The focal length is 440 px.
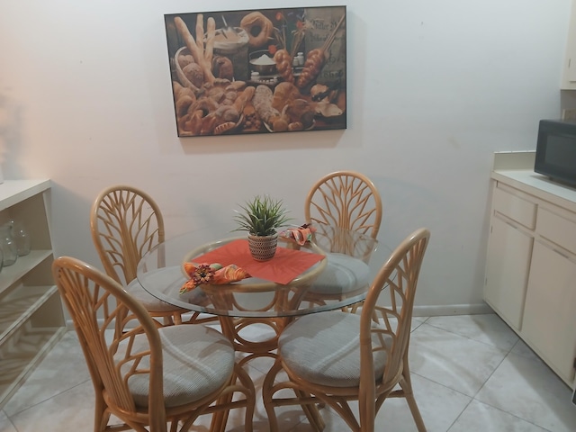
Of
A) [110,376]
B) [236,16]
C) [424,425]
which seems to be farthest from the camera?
[236,16]

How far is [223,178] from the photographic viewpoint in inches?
99.3

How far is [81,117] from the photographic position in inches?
94.7

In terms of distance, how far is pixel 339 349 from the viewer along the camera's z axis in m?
1.53

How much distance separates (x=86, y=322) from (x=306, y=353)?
0.72 meters

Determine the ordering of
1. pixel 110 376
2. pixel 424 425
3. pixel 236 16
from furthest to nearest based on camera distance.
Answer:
pixel 236 16 → pixel 424 425 → pixel 110 376

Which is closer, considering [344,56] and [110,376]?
[110,376]

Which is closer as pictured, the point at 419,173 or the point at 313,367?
the point at 313,367

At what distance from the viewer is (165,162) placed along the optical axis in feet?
8.15

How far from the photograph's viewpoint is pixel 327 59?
7.55 feet

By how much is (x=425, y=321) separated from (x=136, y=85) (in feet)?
7.16

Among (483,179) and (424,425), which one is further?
(483,179)

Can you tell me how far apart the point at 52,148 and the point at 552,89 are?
9.13 feet

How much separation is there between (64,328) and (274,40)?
212cm

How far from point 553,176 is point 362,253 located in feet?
3.56

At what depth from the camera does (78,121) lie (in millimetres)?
2408

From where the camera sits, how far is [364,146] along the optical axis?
2473mm

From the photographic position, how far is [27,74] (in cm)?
233

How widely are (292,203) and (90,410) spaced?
1.46m

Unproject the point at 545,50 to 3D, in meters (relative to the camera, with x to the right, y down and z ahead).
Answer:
(1.38, -0.89, 2.34)

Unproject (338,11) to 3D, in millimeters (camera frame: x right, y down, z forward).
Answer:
(260, -1048, 2234)

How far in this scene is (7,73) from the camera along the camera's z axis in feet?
7.63

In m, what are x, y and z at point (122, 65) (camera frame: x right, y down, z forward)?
(-0.88, -0.81, 2.33)
